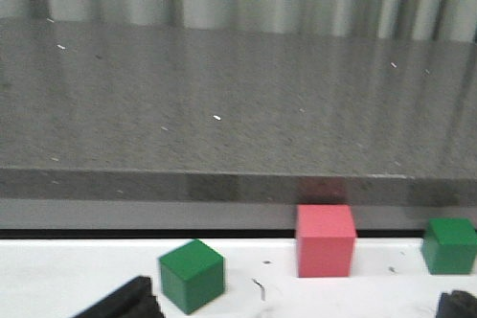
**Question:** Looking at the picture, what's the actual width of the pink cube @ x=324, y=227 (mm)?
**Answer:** Somewhere near 62mm.

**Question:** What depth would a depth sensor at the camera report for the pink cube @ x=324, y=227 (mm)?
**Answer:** About 515mm from the camera.

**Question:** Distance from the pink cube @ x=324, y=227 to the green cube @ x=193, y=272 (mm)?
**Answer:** 147mm

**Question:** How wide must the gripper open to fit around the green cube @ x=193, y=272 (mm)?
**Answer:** Looks like 73mm.

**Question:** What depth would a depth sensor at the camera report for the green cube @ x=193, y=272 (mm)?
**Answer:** The green cube @ x=193, y=272 sits about 460mm away.

